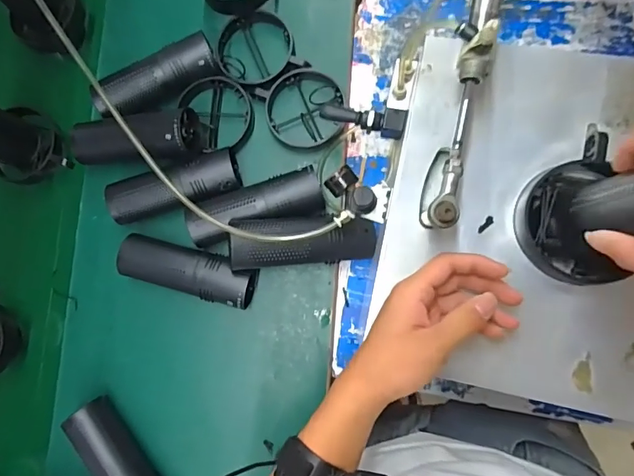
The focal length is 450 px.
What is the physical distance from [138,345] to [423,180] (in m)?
0.415

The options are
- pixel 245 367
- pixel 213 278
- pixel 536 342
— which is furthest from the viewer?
pixel 245 367

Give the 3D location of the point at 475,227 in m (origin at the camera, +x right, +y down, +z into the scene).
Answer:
(0.135, -0.010, 0.402)

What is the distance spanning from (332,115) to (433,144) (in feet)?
0.395

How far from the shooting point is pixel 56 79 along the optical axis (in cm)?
59.3

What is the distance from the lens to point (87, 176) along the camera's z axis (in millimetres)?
565

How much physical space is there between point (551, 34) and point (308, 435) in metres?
0.553

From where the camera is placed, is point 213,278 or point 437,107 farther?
point 213,278

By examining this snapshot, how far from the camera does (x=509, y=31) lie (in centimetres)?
58.0

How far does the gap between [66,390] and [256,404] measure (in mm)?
251

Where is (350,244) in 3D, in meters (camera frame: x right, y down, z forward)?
(0.036, 0.007, 0.505)

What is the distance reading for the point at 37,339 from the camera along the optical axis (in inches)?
22.46

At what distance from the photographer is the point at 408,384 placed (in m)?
0.327

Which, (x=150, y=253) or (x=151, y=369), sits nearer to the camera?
(x=150, y=253)

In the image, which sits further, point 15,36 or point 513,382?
point 15,36

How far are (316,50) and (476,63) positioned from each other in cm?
28.9

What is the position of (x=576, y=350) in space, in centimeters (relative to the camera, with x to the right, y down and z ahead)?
(20.8, 9.1, 38.9)

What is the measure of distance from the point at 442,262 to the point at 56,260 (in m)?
0.500

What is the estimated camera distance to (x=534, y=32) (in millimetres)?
582

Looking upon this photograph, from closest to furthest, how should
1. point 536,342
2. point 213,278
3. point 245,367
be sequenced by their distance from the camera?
1. point 536,342
2. point 213,278
3. point 245,367

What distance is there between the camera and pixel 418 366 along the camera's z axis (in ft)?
1.069

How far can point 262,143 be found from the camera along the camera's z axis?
567mm

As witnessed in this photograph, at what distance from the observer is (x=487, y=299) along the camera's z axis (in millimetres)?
344
